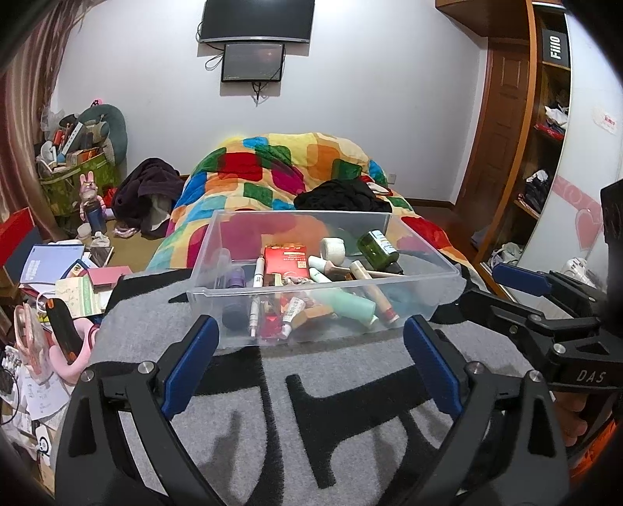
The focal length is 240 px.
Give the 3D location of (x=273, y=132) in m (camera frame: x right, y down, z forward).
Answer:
(-0.280, -0.854, 1.561)

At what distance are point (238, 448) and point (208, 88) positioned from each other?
1794mm

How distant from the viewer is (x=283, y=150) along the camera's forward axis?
857 millimetres

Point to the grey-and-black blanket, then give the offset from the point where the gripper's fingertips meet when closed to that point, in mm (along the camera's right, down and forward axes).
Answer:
(350,420), offset (30, 97, 21)

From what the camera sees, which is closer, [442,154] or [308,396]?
[308,396]

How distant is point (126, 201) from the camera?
0.69 meters

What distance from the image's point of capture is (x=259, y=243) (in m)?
0.32

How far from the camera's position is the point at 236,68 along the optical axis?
1.15m

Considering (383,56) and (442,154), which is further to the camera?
(442,154)

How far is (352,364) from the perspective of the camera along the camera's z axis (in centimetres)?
20.1

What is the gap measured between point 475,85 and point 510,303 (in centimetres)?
264.6

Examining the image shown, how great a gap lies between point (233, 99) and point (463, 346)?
68.88 inches

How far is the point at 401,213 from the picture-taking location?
2.556ft

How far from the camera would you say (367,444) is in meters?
0.13

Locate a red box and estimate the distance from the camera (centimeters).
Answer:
(286, 262), 29.5 centimeters

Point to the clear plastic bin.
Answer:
[272,290]

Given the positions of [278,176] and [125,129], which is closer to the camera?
[278,176]

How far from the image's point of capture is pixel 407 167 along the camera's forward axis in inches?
78.20

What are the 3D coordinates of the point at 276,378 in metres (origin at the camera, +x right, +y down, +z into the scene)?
(-0.030, 0.108, 0.181)

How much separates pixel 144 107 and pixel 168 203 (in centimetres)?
110.5
